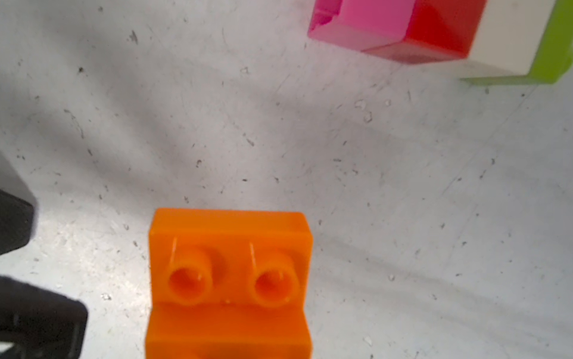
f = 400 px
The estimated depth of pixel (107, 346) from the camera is 14.6 cm.
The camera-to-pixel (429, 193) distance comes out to 16.5 cm.
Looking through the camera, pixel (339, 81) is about 15.0 cm away.
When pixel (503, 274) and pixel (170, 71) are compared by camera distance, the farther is pixel (503, 274).
